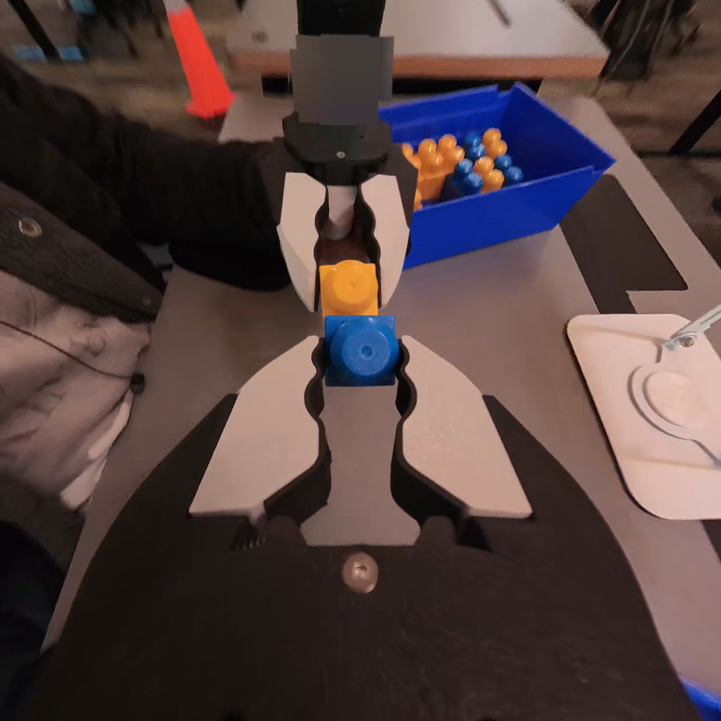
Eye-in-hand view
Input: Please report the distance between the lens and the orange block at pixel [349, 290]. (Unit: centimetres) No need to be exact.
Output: Roughly 17 cm
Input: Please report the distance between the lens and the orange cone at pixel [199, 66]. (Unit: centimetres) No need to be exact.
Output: Roughly 172 cm
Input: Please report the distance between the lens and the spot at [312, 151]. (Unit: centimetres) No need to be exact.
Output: Roughly 20 cm
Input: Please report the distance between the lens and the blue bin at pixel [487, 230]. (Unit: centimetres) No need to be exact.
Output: Roughly 39 cm
